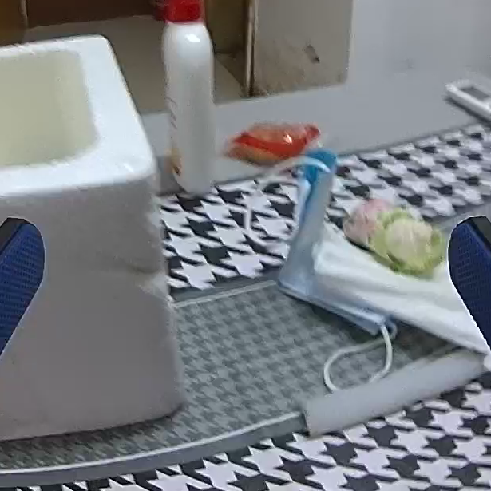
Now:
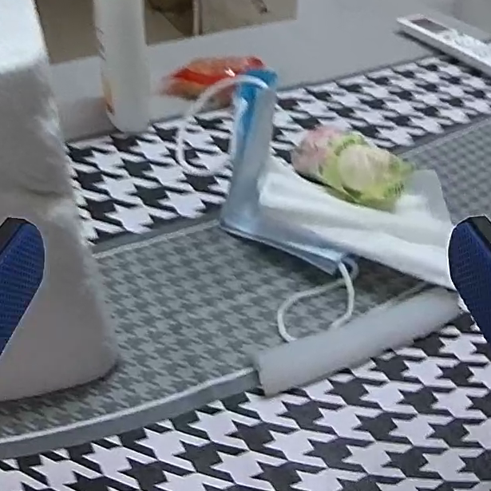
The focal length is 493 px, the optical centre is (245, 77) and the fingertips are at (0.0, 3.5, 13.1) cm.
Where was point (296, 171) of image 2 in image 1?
[347, 238]
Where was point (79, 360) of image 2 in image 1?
[148, 400]
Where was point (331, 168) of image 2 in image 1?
[379, 239]
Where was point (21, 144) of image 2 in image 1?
[131, 234]
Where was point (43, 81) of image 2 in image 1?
[151, 184]
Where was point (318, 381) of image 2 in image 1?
[356, 426]
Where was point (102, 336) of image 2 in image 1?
[173, 382]
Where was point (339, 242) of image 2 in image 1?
[383, 307]
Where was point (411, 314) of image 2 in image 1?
[441, 371]
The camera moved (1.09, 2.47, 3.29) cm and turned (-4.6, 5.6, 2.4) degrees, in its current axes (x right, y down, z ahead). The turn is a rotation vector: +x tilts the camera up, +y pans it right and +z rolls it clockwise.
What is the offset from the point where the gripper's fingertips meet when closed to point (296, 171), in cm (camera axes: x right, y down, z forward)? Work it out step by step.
In image 1: (347, 238)
Lens distortion: too large to triangulate
Estimated depth: about 33.0 cm
Right of the camera = (x - centre x) * depth / focal length = (296 - 245) * 33.0 / 493 = 3.4 cm
Down from the camera = (y - centre y) * depth / focal length = (171 - 77) * 33.0 / 493 = 6.3 cm
From the fingertips = (right, down, depth) - fingertips = (3.4, 6.3, 33.0) - (0.0, 3.5, 13.1) = (3.4, 2.8, 19.9) cm
Would closing now pinch that exact spot? no
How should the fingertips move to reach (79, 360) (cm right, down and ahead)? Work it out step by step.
In image 1: (148, 400)
Lens distortion: too large to triangulate
Estimated depth: about 17.7 cm
Right of the camera: about -7.1 cm
Down from the camera: about 12.1 cm
From the fingertips = (right, down, depth) - fingertips = (-7.1, 12.1, 17.7) - (0.0, 3.5, 13.1) = (-7.1, 8.6, 4.6) cm
Would closing now pinch that exact spot? no
